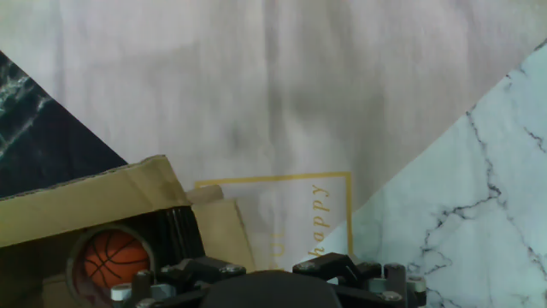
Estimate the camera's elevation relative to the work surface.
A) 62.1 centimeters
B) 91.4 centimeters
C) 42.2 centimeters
C)

